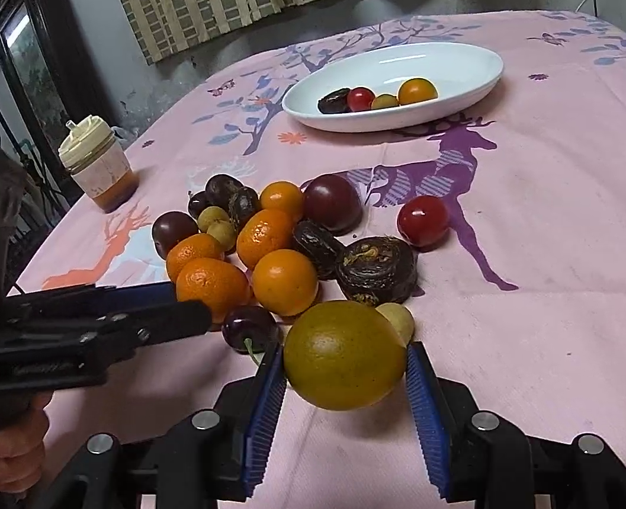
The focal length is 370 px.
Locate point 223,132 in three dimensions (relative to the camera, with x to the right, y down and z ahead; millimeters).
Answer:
(-128, -171, 484)

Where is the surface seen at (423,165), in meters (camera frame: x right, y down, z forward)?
(0.085, -0.070, 0.271)

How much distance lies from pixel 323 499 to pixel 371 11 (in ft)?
4.113

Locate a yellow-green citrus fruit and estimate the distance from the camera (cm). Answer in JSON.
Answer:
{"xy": [344, 355], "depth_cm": 11.3}

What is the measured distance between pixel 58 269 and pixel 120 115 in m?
1.518

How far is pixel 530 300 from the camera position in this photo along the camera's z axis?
0.157 meters

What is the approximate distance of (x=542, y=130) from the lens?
0.254 meters

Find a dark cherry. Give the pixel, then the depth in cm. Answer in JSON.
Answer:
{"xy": [250, 327], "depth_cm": 18.5}

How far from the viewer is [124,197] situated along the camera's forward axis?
1.484 feet

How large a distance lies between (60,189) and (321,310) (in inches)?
86.42

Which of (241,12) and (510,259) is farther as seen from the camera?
(241,12)

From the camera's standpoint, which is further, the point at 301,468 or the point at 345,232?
the point at 345,232

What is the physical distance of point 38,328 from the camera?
11.9cm

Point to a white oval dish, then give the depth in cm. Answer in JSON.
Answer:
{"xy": [458, 61], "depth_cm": 39.0}

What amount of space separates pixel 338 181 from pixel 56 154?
1.975 metres

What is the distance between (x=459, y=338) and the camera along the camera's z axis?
160 mm

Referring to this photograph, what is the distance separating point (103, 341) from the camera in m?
0.125

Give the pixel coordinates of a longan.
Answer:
[400,320]

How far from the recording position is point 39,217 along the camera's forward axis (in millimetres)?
2013

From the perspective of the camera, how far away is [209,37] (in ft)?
3.734

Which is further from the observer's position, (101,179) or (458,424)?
(101,179)
